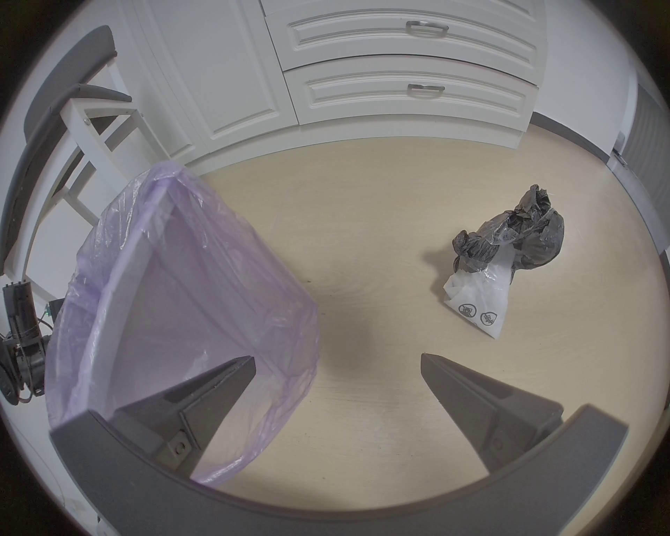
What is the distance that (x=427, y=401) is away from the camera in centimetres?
18.3

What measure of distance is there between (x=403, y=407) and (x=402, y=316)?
0.402 feet

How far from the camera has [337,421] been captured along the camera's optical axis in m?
0.19

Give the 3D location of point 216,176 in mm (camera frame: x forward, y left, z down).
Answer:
(623, 495, -382)

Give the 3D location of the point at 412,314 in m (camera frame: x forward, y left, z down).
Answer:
(0.244, -0.112, 0.066)

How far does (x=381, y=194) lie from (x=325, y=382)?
372mm

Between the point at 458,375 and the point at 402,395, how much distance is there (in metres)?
0.18

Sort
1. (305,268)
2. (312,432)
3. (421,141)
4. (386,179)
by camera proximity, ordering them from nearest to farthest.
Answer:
(312,432), (305,268), (386,179), (421,141)

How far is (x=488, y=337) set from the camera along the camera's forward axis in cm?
20.2

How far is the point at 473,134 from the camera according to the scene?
0.43m

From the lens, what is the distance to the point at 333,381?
222 millimetres

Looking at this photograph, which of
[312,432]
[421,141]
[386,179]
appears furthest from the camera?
[421,141]

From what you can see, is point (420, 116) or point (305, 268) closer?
point (305, 268)

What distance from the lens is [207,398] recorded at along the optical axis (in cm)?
4.9

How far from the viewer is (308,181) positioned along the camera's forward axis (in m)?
0.45

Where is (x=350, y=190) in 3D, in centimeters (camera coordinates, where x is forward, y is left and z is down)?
(40.0, -3.5, -18.0)

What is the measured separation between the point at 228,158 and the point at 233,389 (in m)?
0.85

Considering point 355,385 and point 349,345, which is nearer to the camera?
point 355,385

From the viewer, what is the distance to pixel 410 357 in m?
0.22

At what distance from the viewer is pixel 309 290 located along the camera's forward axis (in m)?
0.29

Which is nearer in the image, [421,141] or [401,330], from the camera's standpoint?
[401,330]

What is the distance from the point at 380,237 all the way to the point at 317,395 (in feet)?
0.89
